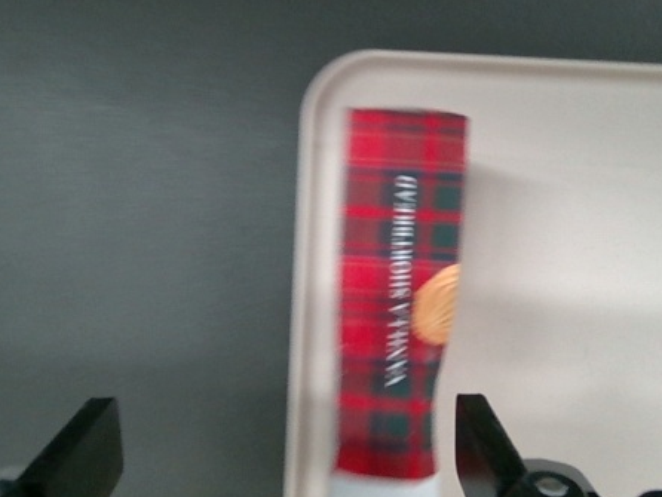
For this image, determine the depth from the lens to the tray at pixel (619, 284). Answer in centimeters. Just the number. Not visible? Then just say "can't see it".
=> 29.6
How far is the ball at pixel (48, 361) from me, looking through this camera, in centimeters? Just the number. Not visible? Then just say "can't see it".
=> can't see it
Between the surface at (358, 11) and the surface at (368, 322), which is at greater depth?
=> surface at (358, 11)
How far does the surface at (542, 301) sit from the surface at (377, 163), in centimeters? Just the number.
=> 15.2
